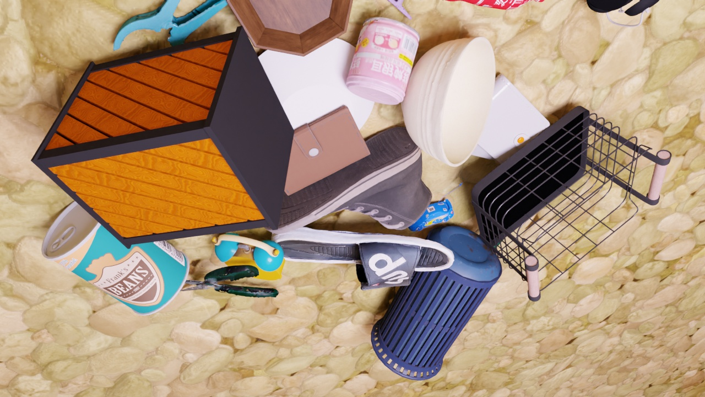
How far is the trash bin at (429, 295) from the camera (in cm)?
84.9
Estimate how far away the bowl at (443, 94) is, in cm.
60.5
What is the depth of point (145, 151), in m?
0.438
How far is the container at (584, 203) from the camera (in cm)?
71.4
